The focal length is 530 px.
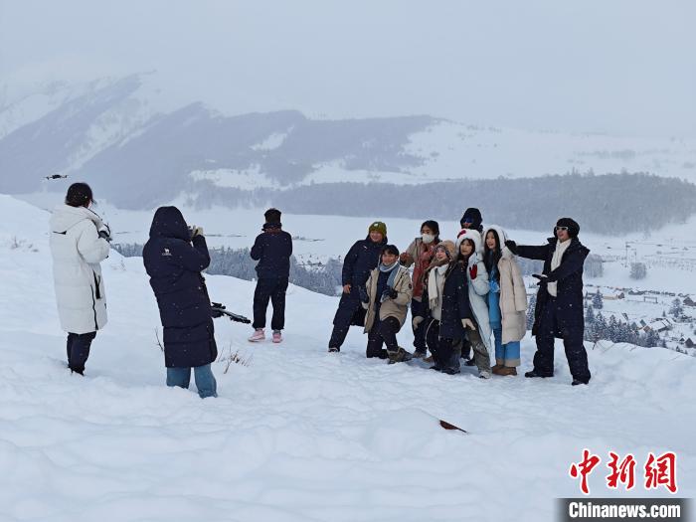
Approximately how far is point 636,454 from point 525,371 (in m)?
3.71

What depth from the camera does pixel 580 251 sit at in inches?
257

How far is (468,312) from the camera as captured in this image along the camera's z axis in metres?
6.96

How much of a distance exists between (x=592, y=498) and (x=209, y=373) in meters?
3.29

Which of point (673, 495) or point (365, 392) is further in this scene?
point (365, 392)

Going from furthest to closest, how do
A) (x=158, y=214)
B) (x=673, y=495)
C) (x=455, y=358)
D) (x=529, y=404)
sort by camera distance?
1. (x=455, y=358)
2. (x=529, y=404)
3. (x=158, y=214)
4. (x=673, y=495)

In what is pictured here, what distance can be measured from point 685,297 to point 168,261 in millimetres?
84366

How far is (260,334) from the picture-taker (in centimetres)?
880

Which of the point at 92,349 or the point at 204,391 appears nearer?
the point at 204,391

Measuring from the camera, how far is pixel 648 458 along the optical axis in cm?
378

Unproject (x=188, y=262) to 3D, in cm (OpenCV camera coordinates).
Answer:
(-140, 2, 460)

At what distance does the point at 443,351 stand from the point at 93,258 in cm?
447

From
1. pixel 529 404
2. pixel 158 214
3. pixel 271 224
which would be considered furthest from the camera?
pixel 271 224

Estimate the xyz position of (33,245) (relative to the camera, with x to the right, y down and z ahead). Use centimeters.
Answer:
(-770, -39, 1285)

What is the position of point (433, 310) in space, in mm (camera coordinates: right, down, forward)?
(1186, 694, 7332)

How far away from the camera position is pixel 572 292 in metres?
6.63

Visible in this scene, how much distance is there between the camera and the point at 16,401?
414 centimetres

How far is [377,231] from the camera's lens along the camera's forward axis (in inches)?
313

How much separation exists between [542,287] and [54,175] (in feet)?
34.7

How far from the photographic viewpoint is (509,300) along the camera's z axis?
274 inches

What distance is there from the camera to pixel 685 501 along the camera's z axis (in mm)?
3232

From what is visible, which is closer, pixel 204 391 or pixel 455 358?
pixel 204 391

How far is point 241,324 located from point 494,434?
22.4ft
